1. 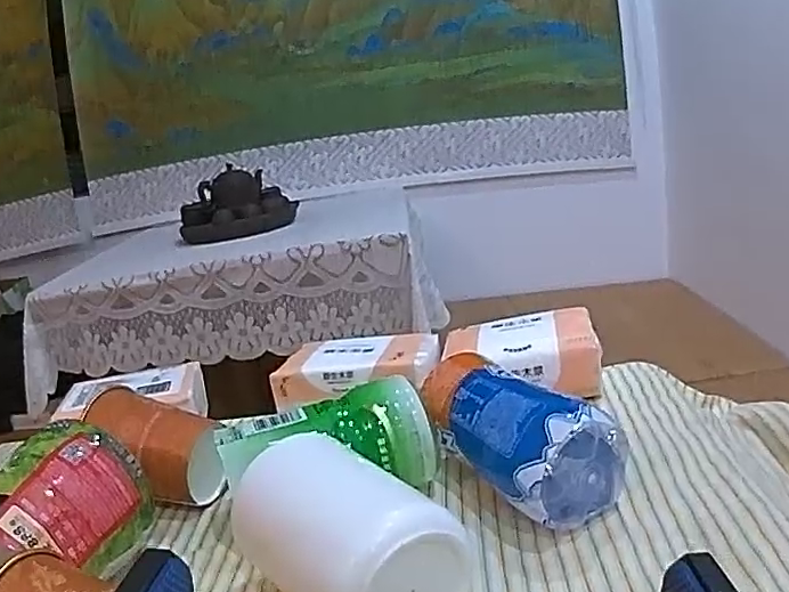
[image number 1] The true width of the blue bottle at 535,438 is 62 mm.
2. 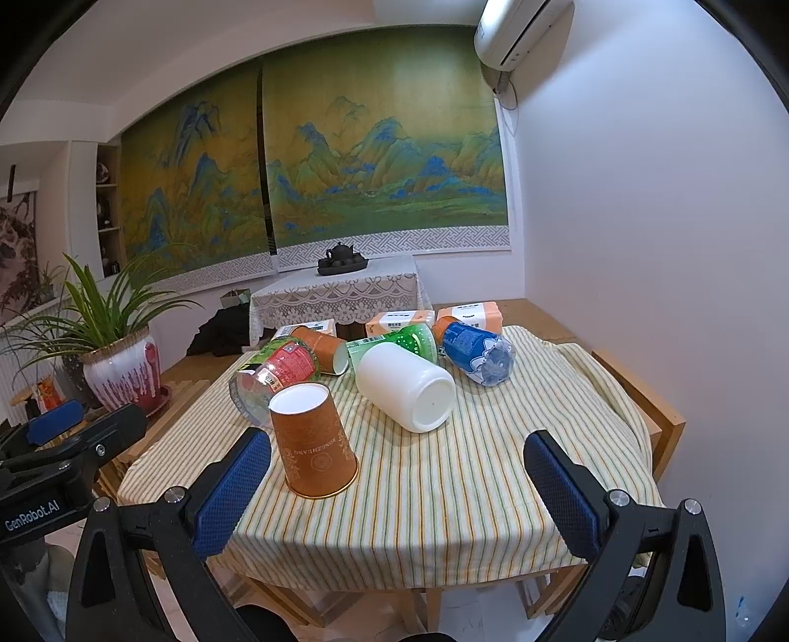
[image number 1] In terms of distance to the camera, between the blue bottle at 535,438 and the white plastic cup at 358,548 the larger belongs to the blue bottle.
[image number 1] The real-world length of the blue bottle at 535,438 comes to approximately 103 mm.
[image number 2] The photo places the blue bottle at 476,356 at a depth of 359 mm.
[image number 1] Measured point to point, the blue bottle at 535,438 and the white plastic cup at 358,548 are 120 mm apart.
